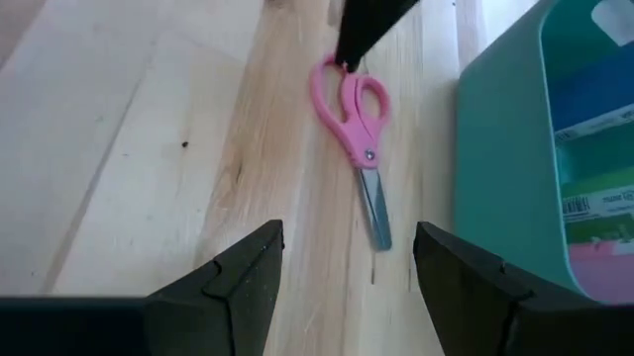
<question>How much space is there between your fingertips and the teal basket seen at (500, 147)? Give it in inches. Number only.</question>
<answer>5.2</answer>
